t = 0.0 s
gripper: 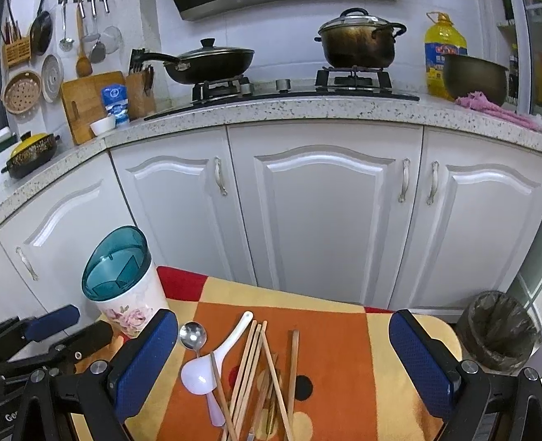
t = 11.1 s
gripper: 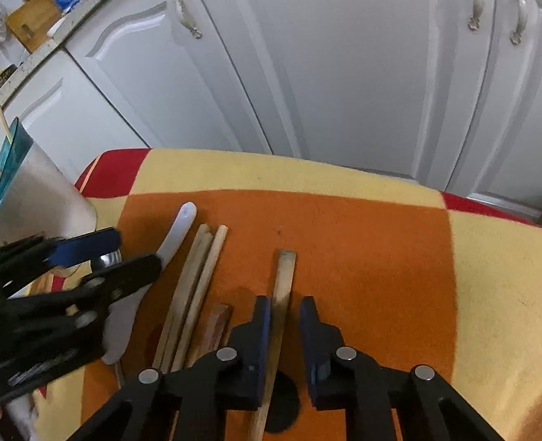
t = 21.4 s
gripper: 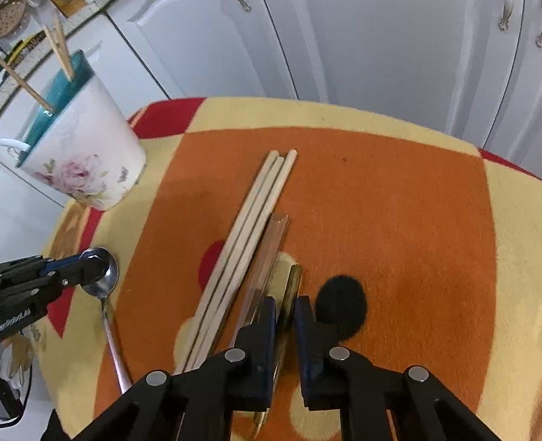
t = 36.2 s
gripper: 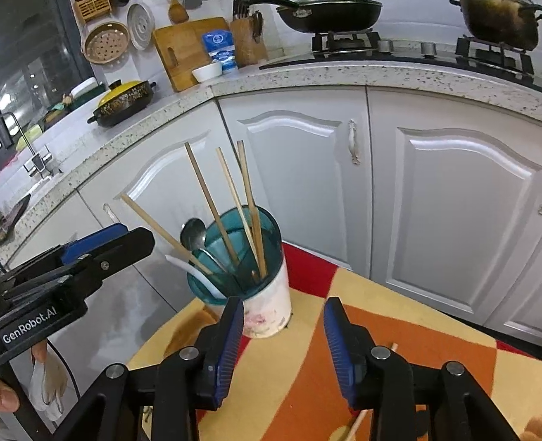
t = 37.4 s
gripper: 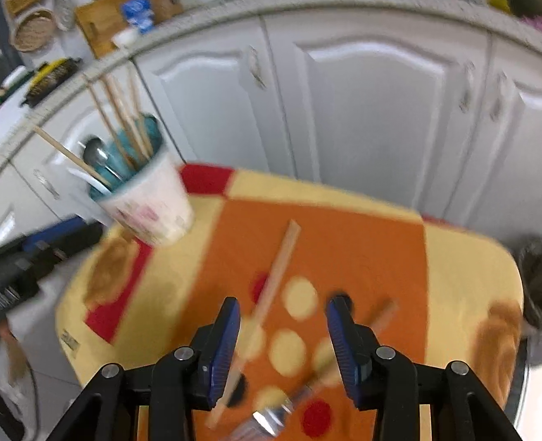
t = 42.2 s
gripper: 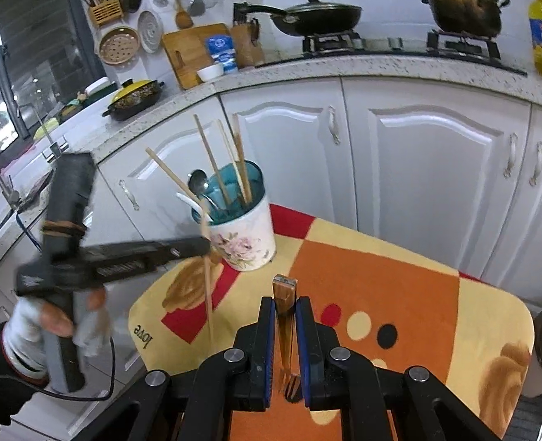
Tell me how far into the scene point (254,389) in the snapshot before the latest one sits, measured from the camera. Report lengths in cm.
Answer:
19.0 cm.
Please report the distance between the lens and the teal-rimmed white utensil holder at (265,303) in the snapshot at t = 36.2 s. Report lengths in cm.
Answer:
That's 26.4 cm.
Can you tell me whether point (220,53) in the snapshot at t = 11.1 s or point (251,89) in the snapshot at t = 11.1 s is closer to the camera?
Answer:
Point (220,53) in the snapshot at t = 11.1 s is nearer the lens.
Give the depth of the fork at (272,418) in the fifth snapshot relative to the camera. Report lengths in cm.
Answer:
It's about 16.9 cm away.
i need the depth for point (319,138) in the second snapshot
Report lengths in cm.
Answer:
Maybe 54.3 cm.
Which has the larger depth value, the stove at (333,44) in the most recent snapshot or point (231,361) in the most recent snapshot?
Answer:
The stove at (333,44) in the most recent snapshot is the more distant one.
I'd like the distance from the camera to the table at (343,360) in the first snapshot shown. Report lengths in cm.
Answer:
27.6 cm or so.
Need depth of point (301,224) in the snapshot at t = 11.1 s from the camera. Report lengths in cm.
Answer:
Roughly 15.0 cm.
